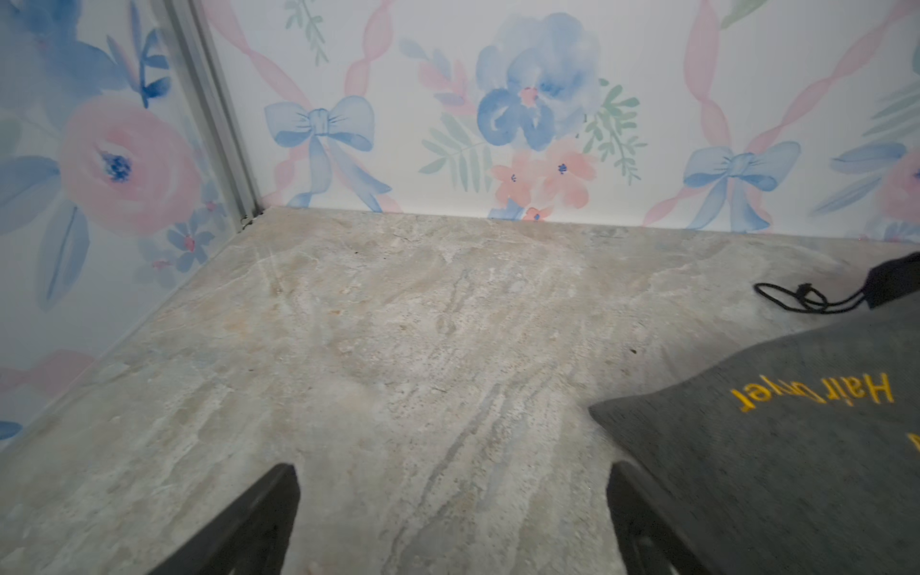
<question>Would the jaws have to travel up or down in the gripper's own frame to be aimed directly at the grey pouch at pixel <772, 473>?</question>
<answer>Move down.</answer>
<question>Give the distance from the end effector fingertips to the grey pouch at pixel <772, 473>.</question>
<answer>14.8 centimetres in a straight line.</answer>
